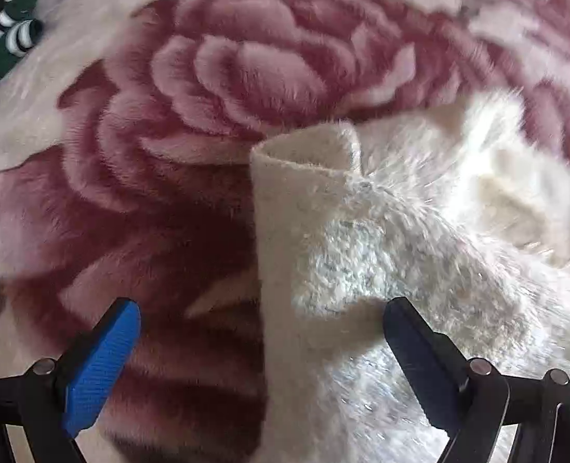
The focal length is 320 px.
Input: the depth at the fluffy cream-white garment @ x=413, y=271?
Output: About 4.9 inches
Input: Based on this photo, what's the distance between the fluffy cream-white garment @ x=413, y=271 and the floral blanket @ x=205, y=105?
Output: About 6.5 inches
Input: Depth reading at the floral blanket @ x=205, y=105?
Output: About 7.8 inches
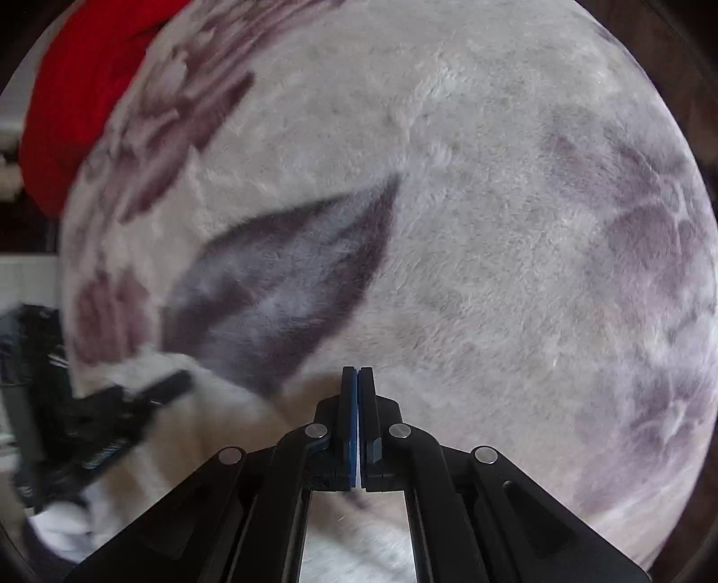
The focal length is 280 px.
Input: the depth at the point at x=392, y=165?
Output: About 4.8 inches
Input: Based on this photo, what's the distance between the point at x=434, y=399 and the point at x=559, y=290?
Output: About 3.1 inches
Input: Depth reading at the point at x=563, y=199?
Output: About 3.8 inches
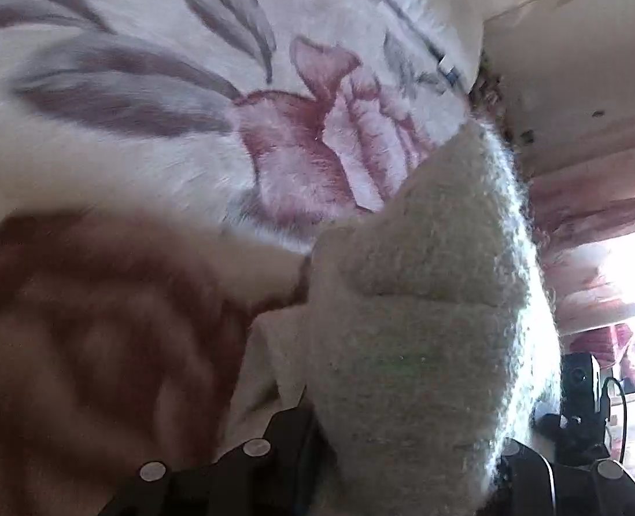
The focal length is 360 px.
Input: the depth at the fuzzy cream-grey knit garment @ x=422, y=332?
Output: About 2.9 inches
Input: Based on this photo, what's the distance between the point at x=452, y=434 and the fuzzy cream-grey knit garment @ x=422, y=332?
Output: About 0.9 inches
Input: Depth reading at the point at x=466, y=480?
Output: About 2.4 inches
